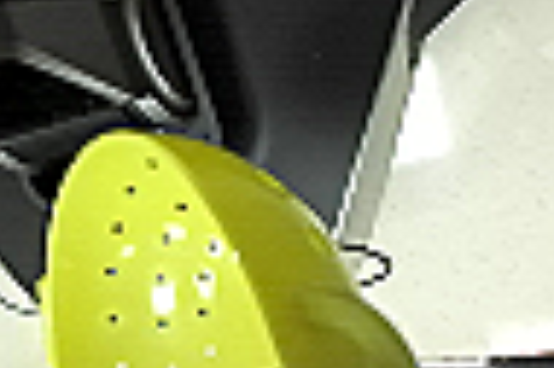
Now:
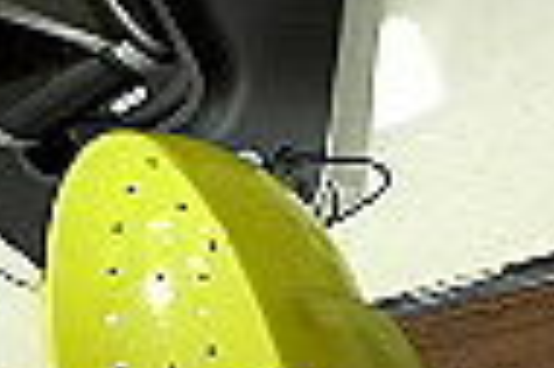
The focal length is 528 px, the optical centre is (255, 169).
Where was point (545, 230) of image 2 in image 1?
[537, 330]
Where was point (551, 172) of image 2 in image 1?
[553, 273]
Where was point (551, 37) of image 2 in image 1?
out of view
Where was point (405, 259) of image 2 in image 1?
hidden
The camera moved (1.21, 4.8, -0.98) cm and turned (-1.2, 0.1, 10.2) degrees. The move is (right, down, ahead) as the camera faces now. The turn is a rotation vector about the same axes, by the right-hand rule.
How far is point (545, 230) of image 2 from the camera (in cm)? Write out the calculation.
Same point in image 1: (537, 330)
Lens distortion: small
Corrected for the turn = (537, 330) rotated by (1.2, -0.1, -10.2) degrees = (557, 266)
Shift in y = 266 - 230 = 36 px
Pixels from centre = 266 - 169 = 97 px
Depth = (focal length * move down - pixels from centre * move ahead) / shift = (528 * 4.8 - 97 * (-0.98)) / 36 = (2534.4 - (-95.06)) / 36 = 2629.46 / 36 = 73.0 cm
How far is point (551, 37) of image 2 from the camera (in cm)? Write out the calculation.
Same point in image 1: out of view, so can't triangulate
Estimated depth: about 67.2 cm
